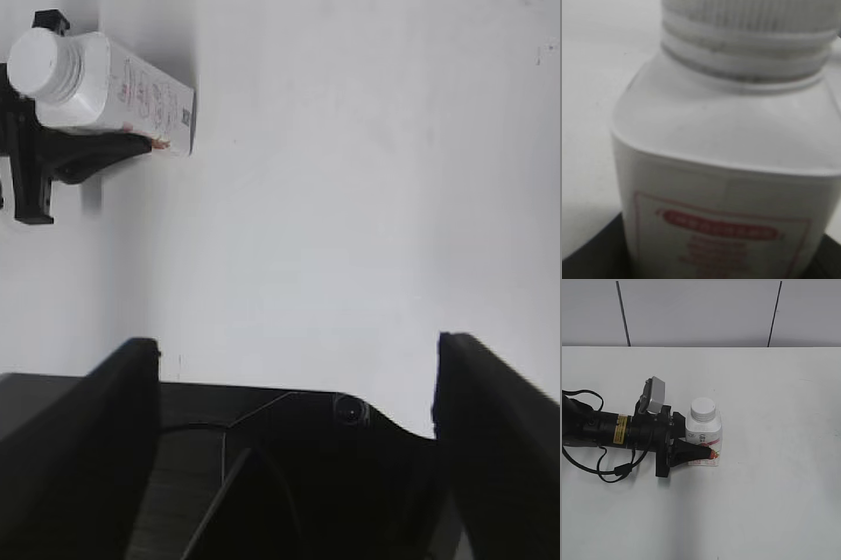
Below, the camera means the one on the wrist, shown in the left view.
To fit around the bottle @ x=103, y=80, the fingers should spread 2.2 inches.
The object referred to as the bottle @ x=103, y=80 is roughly 5.0 inches long.
